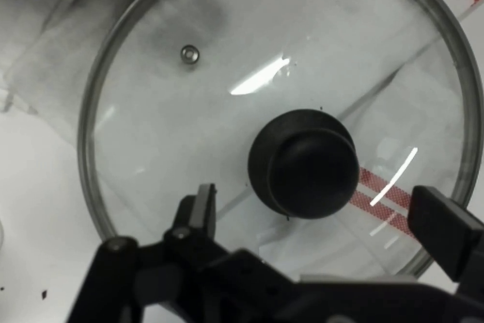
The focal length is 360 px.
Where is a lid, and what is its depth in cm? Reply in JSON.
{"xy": [285, 91], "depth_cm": 22.7}
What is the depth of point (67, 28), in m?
0.209
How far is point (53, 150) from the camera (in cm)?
22.3
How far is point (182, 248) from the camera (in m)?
0.108
